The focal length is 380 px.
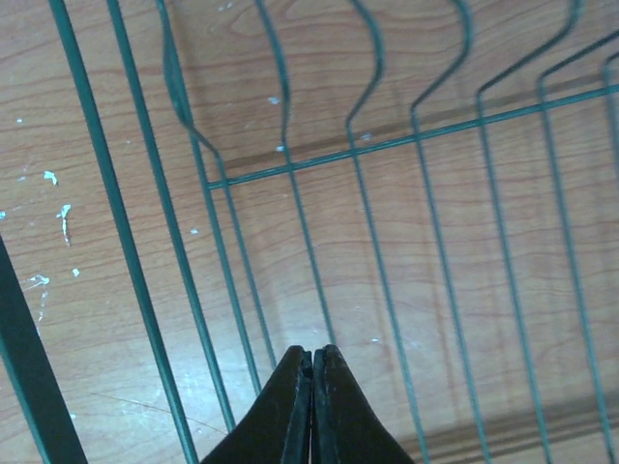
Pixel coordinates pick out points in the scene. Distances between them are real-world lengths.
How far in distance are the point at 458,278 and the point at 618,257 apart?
0.086 metres

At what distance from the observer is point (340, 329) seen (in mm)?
199

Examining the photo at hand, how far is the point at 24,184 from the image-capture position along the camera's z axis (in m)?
0.184

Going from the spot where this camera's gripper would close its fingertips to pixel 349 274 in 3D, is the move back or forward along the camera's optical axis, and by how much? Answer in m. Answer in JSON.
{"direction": "forward", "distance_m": 0.100}

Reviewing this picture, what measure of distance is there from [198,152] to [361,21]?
100mm

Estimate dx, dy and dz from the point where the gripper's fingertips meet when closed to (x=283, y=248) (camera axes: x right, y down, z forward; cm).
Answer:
(-1.4, -2.3, 9.7)

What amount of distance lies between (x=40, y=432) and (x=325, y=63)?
17.2 cm

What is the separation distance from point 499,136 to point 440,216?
1.92 inches

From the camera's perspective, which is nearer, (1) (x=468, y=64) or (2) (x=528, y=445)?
(1) (x=468, y=64)

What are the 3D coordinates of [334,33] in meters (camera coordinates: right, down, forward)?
(0.012, -0.094, 0.179)

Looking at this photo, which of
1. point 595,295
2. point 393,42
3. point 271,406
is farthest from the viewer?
point 595,295

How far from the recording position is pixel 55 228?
7.39 inches

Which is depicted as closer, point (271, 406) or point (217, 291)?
point (271, 406)

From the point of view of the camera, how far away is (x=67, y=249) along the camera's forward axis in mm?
189

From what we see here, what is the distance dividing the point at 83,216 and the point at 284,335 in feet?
0.388

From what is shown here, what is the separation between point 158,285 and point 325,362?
14.0cm

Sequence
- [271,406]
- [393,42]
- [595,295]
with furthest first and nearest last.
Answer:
1. [595,295]
2. [393,42]
3. [271,406]

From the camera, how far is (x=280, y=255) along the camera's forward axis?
19.3 centimetres

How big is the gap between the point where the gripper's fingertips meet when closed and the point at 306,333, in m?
0.106

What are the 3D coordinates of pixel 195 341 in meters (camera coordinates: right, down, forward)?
(-0.059, 0.059, 0.198)

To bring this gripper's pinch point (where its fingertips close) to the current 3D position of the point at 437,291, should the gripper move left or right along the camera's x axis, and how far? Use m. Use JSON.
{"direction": "right", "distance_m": 0.066}

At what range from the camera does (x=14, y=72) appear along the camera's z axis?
0.177 m

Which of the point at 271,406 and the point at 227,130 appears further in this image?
the point at 227,130

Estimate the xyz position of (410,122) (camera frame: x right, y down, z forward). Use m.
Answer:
(0.050, -0.053, 0.186)

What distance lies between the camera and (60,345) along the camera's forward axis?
0.196m

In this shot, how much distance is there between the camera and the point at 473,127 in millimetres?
187

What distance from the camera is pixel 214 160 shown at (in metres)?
0.186
